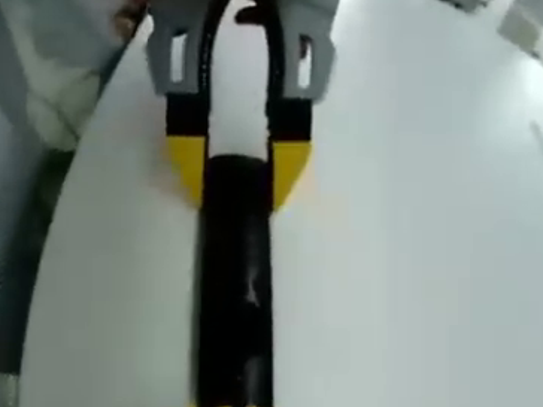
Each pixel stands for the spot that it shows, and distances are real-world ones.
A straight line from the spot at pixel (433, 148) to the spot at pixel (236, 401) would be 257 mm long.
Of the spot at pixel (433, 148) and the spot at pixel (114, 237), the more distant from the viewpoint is the spot at pixel (433, 148).
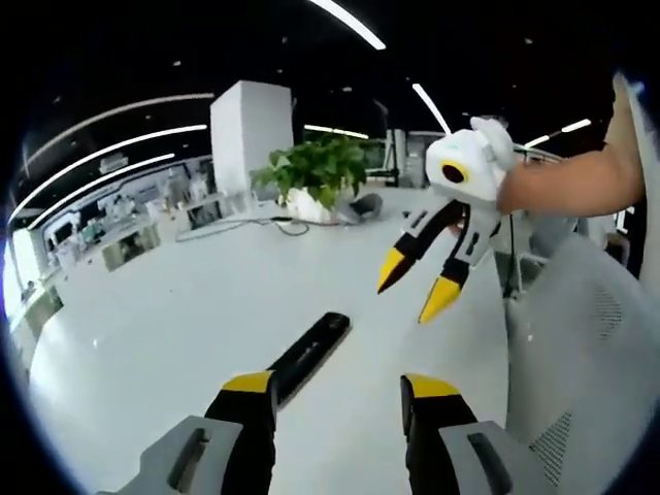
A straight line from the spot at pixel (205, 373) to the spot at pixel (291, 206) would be 694 mm long.
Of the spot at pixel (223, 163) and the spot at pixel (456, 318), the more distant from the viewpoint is the spot at pixel (223, 163).
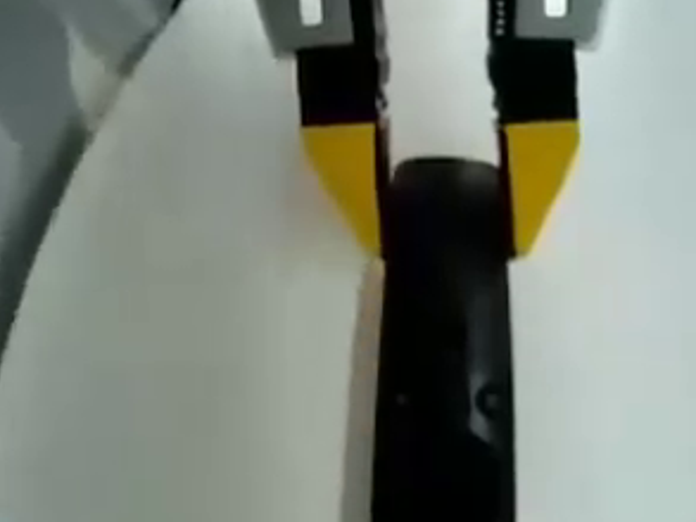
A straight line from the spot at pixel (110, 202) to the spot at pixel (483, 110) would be 168 mm long.
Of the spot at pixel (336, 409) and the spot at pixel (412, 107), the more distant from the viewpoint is the spot at pixel (412, 107).
